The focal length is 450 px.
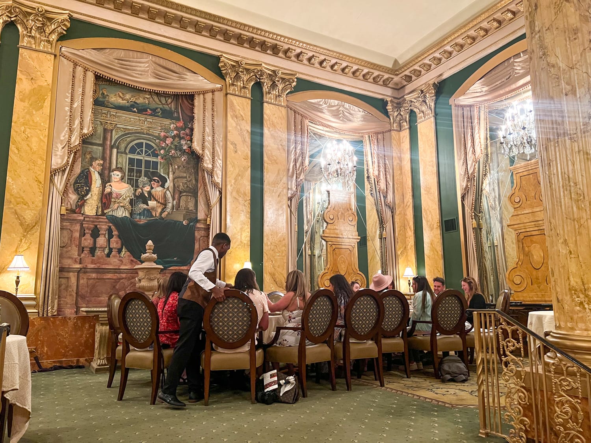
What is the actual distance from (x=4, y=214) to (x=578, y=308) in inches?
261

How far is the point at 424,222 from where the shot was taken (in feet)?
29.9

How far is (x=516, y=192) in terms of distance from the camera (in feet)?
26.9

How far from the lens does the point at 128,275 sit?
686cm

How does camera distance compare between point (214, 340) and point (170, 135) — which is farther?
point (170, 135)

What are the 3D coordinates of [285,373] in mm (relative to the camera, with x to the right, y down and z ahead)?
(-105, 1656, 4902)

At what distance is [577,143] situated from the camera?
2664 millimetres

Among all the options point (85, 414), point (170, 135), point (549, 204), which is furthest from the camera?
point (170, 135)

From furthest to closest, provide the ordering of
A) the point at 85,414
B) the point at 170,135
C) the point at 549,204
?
the point at 170,135 → the point at 85,414 → the point at 549,204

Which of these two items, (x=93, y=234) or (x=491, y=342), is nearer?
(x=491, y=342)

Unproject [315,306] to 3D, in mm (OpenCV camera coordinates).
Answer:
(188, 807, 4262)

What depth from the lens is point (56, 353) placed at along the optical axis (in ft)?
19.9

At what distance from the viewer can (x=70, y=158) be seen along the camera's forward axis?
261 inches

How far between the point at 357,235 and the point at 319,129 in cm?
232

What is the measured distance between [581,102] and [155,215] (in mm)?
6035

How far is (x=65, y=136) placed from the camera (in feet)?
21.8

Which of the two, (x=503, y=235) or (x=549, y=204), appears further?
(x=503, y=235)

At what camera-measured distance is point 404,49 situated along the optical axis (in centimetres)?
945

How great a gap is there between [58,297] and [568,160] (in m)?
6.33

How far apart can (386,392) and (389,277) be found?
3.53 metres

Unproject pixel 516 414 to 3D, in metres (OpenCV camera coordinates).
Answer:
(1.31, 1.14, 2.67)

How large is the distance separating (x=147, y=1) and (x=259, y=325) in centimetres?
590

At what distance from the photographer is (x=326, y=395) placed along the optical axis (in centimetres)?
417
